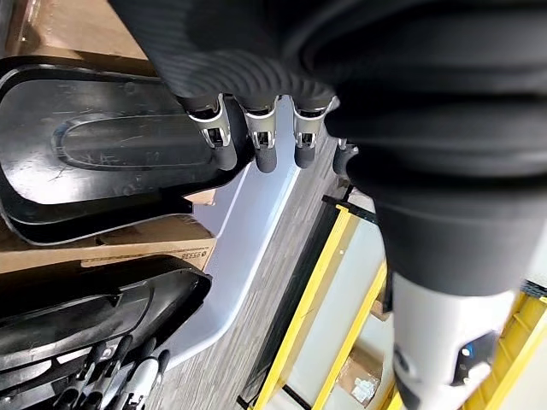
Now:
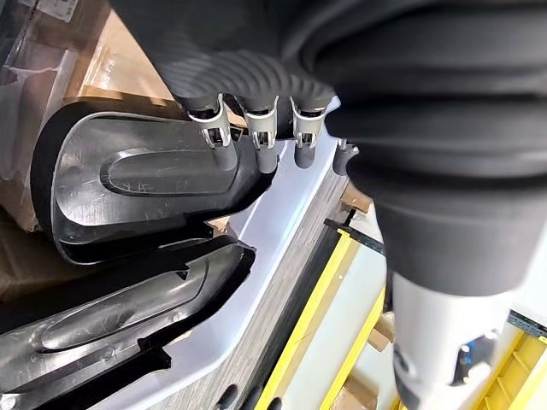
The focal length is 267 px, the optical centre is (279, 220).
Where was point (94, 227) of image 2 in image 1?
[54, 205]
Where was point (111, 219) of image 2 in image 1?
[74, 196]
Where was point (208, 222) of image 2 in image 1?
[188, 196]
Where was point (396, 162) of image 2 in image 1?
on the gripper
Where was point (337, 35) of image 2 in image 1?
on the gripper
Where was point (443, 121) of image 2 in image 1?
on the gripper
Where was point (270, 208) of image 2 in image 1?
[258, 182]
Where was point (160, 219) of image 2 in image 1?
[132, 196]
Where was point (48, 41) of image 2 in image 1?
out of view
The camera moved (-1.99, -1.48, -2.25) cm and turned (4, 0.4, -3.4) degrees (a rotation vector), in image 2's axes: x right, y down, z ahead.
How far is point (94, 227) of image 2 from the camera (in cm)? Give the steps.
In image 1: (54, 205)
Lens distortion: small
Corrected for the turn = (54, 205) rotated by (-4, -0.4, 3.4) degrees = (52, 210)
Shift in x = 52 - 94 = -42 px
Pixels from centre = 52 - 279 = -227 px
Depth = (focal length * move right - pixels from centre * move ahead) / shift = (267 * (-1.99) - (-227) * (-2.25)) / (-42) = (-531.33 - 510.75) / (-42) = -1042.08 / (-42) = 24.8 cm
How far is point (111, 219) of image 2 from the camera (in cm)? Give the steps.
In image 1: (74, 196)
Lens distortion: small
Corrected for the turn = (74, 196) rotated by (-4, -0.4, 3.4) degrees = (73, 202)
Shift in x = 73 - 111 = -38 px
Pixels from centre = 73 - 279 = -206 px
Depth = (focal length * move right - pixels from centre * move ahead) / shift = (267 * (-1.99) - (-206) * (-2.25)) / (-38) = (-531.33 - 463.5) / (-38) = -994.83 / (-38) = 26.2 cm
